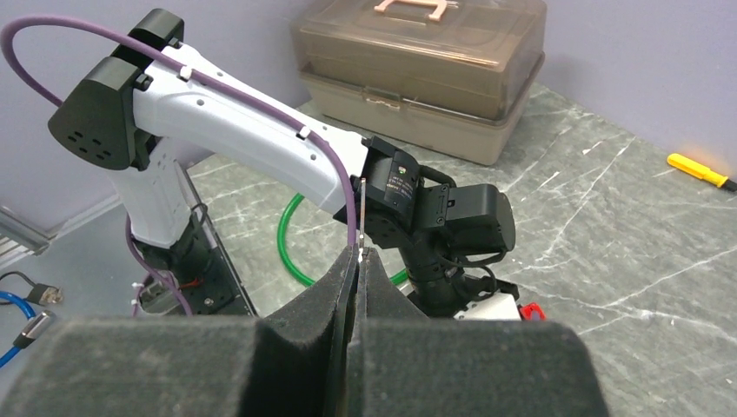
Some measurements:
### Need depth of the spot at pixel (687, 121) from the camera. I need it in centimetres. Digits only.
58.7

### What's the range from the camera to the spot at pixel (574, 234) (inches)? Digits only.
22.8

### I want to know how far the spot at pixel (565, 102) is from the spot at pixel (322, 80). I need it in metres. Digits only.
0.480

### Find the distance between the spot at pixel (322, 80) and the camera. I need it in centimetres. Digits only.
72.8

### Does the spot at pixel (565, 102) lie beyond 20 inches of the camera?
Yes

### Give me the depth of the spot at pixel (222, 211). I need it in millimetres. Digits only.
719

